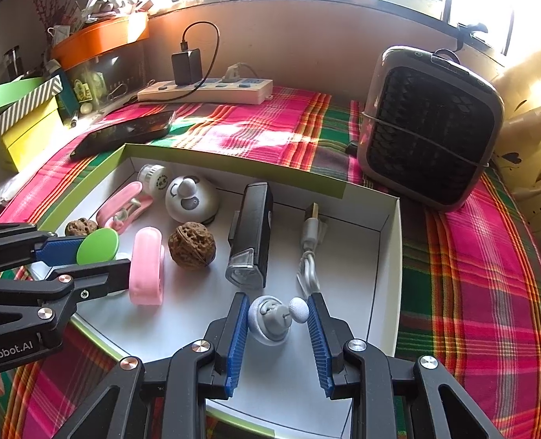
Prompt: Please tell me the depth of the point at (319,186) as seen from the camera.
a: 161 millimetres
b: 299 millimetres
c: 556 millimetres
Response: a

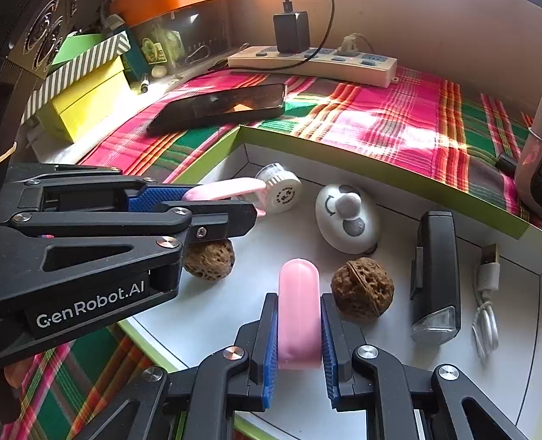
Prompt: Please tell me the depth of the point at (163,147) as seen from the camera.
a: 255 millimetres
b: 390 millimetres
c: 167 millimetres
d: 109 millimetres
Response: a

